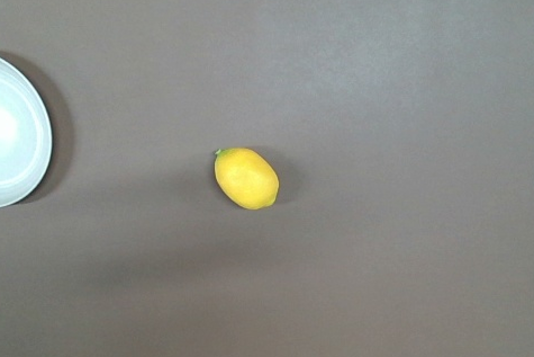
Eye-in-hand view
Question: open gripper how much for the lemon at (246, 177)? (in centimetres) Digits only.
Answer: 7.2

